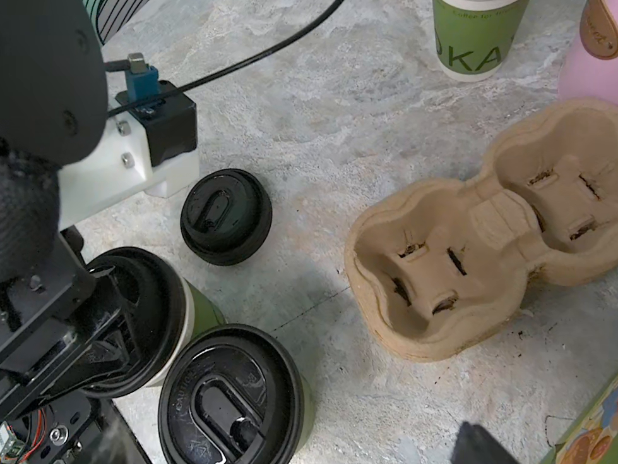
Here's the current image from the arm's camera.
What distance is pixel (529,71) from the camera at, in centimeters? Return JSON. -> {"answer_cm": 40.5}
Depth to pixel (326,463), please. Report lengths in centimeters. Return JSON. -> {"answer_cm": 33.3}
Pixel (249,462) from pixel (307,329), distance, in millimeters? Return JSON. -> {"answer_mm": 151}
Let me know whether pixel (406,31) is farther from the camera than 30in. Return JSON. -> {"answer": false}
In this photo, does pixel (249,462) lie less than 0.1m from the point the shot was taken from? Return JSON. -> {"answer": false}
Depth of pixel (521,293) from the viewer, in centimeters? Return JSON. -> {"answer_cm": 27.0}
